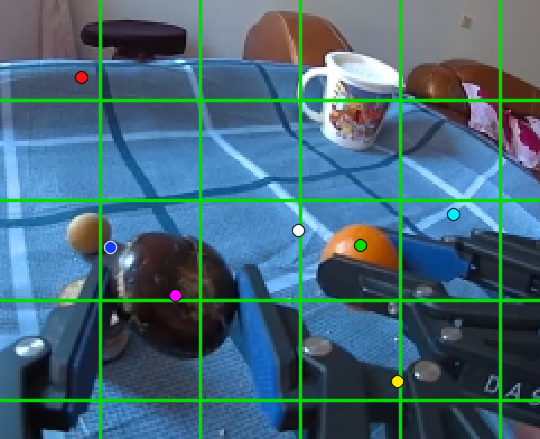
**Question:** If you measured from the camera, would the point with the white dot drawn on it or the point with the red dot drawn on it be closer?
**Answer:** The point with the white dot drawn on it.

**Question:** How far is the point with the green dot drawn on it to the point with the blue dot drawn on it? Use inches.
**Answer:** 6.0 inches.

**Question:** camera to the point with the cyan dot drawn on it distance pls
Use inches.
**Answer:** 14.7 inches.

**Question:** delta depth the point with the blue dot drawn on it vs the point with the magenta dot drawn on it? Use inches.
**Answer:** 4.7 inches.

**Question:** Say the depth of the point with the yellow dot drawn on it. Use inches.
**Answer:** 3.2 inches.

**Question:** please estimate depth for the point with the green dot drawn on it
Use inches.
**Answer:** 6.5 inches.

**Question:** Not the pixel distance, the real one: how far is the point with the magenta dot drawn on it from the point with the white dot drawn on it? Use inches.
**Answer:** 7.5 inches.

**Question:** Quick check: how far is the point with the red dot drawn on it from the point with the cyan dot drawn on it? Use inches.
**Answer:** 16.5 inches.

